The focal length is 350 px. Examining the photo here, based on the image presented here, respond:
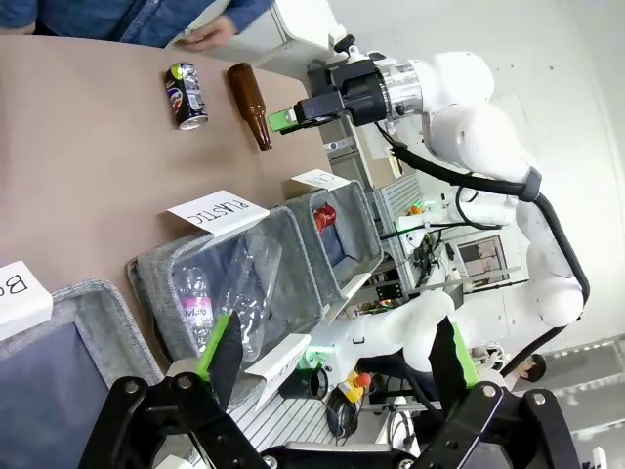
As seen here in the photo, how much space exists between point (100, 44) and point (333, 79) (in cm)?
37.8

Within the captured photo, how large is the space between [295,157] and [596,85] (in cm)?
308.0

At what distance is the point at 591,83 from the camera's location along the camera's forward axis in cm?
219.1

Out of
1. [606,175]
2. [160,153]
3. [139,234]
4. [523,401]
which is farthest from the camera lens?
[606,175]

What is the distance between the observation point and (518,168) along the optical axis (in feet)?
1.395

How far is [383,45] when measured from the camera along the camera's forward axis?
3.016m

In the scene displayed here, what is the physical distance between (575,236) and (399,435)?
8.957ft

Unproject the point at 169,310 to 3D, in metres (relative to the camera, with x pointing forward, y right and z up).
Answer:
(0.388, -0.168, -0.083)

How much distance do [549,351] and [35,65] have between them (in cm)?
419.8

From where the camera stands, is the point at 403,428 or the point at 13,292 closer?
the point at 13,292

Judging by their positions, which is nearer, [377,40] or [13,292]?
[13,292]

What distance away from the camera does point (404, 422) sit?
114.9 cm

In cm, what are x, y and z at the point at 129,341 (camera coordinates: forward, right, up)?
(33.1, -19.4, -10.8)

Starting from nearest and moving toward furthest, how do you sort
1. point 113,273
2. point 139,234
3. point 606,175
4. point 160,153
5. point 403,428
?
1. point 113,273
2. point 139,234
3. point 160,153
4. point 403,428
5. point 606,175

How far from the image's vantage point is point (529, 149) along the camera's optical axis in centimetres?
266.4

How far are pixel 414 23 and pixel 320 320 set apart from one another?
3.223 meters

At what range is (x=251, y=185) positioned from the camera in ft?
2.261

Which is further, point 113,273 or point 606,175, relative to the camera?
point 606,175

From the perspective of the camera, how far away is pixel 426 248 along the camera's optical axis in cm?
220.2

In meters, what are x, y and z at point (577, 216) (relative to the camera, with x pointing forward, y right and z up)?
(2.594, 2.420, 0.213)

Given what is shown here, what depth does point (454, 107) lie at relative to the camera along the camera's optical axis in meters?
0.451

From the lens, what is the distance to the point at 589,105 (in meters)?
2.263

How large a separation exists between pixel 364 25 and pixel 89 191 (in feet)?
11.204
